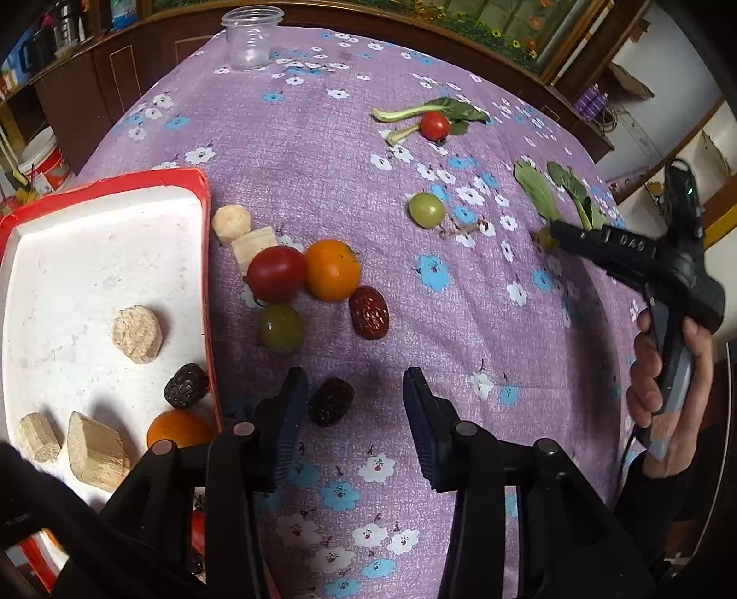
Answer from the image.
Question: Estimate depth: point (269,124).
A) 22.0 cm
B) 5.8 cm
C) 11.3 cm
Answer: A)

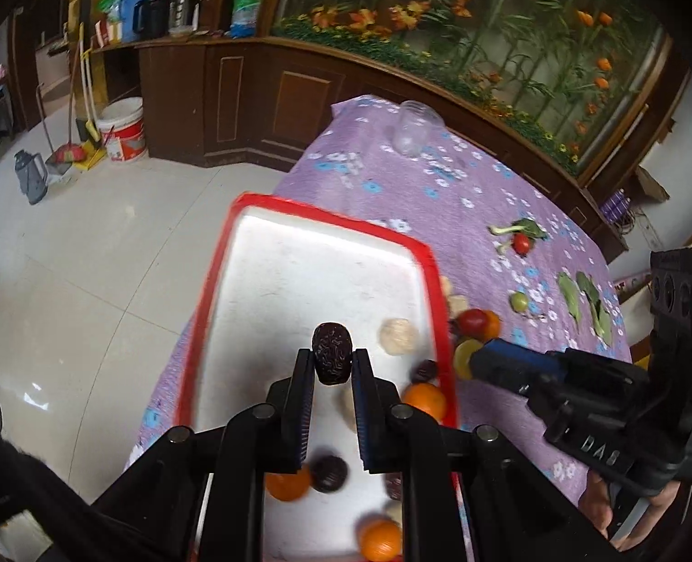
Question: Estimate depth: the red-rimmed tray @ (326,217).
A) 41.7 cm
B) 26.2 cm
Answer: B)

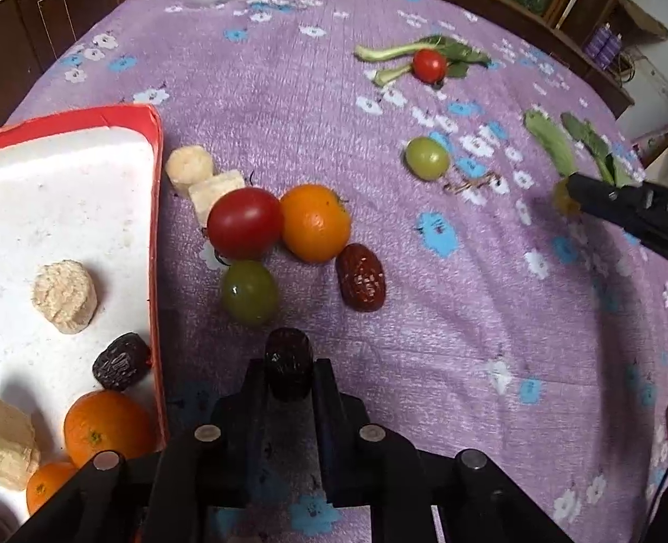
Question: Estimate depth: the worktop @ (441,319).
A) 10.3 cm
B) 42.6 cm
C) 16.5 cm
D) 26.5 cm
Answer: C)

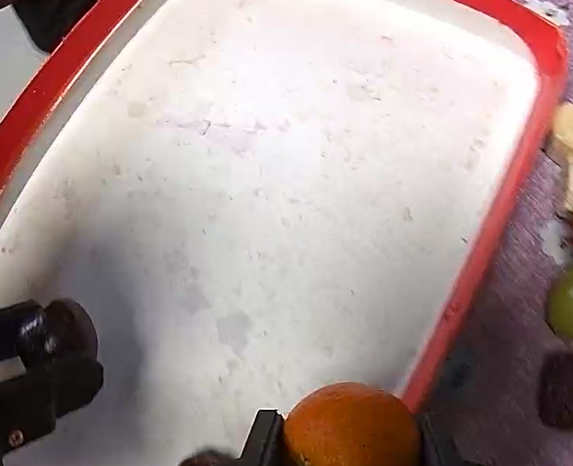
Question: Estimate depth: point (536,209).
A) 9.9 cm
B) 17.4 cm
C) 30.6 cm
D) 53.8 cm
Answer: B)

